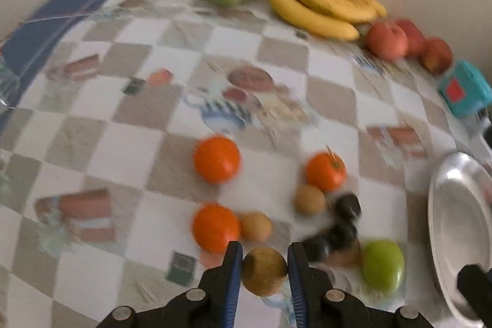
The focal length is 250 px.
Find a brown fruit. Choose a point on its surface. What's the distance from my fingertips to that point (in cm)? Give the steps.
Where the fingertips would meet: at (261, 247), depth ≈ 13.1 cm
Brown fruit: at (256, 227), depth ≈ 18.1 cm
Ahead = object depth - fingertip depth = 18.1 - 13.1 = 5.0 cm
Right of the fingertips ≈ -0.4 cm
Down from the fingertips ≈ -0.2 cm
Total distance = √(ahead² + right² + down²) = √(5.0² + (-0.4)² + (-0.2)²) = 5.0 cm
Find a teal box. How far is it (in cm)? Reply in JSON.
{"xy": [463, 90], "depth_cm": 29.7}
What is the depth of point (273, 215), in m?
0.209
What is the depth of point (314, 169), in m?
0.207
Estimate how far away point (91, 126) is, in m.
0.206
